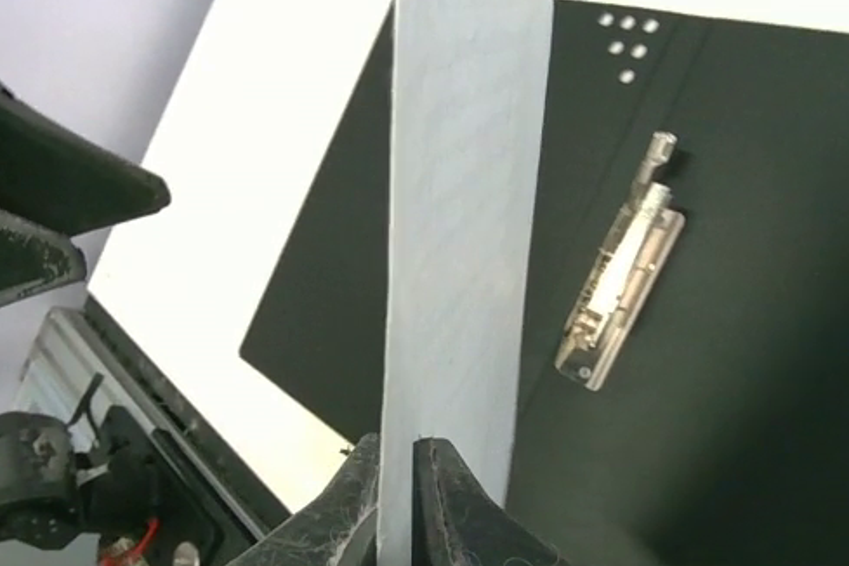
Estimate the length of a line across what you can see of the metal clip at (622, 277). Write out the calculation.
Actual size ≈ 10.8 cm
Edge pixels: (576, 379), (665, 186)
Apparent size = sqrt((665 - 576)^2 + (379 - 186)^2) = 213 px
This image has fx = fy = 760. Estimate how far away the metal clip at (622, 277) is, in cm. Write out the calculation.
Distance from the camera = focal length * actual size / apparent size = 760 * 10.8 / 213 = 38.5 cm
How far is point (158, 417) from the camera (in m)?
0.638
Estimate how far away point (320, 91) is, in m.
0.589
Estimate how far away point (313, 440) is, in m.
0.518
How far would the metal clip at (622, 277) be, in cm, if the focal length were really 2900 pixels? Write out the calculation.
Distance from the camera = focal length * actual size / apparent size = 2900 * 10.8 / 213 = 147.0 cm
